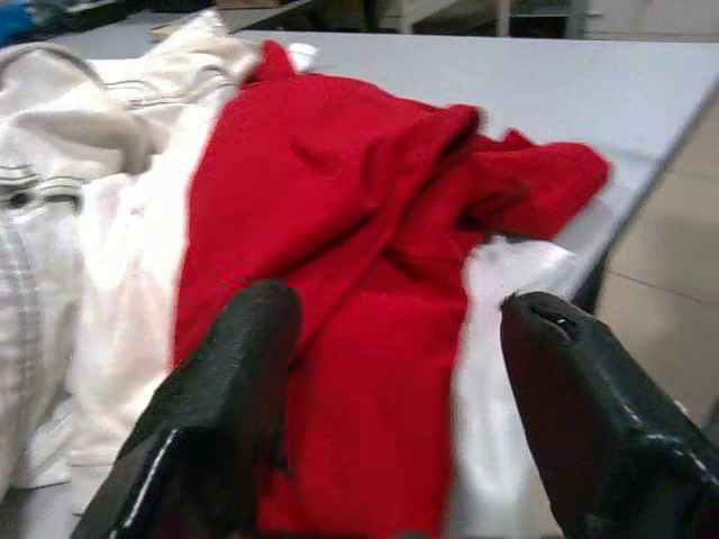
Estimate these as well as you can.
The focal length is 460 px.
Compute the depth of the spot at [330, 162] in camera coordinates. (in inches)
Around 7.0 inches.
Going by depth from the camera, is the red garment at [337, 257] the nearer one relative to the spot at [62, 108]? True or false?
true
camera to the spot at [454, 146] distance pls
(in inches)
Approximately 6.7 inches.
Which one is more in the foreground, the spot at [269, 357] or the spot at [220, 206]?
Looks like the spot at [269, 357].
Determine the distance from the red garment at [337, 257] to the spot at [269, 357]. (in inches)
Roughly 3.5 inches.
